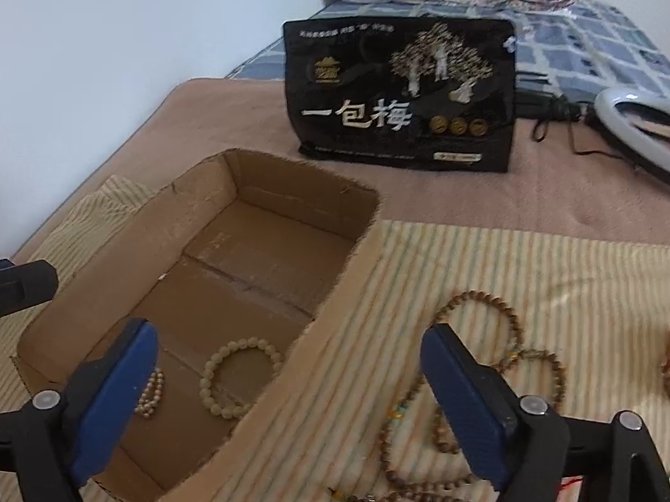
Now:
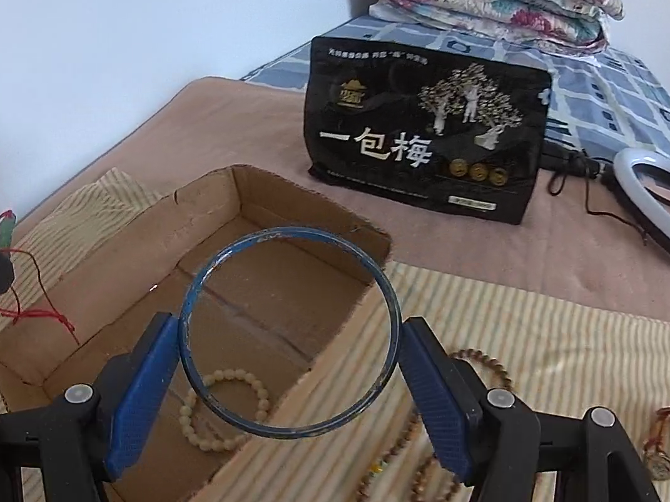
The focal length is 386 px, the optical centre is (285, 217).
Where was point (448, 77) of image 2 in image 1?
[415, 40]
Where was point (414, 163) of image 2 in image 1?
[396, 127]
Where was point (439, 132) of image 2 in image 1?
[415, 93]
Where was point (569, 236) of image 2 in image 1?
[559, 177]
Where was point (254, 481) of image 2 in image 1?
[277, 443]
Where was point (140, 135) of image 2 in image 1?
[134, 142]
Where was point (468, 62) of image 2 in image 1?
[432, 23]
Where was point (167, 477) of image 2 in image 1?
[193, 450]
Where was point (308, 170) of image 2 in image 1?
[298, 149]
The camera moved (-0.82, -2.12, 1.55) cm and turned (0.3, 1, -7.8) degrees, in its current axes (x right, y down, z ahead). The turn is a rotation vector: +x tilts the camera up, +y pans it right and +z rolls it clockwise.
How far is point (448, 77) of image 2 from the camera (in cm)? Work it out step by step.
Match in image 1: (415, 40)
Lens distortion: too large to triangulate
Estimated depth: about 30.7 cm
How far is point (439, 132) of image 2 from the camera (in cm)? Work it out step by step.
Match in image 1: (415, 93)
Lens distortion: too large to triangulate
Estimated depth: about 33.4 cm
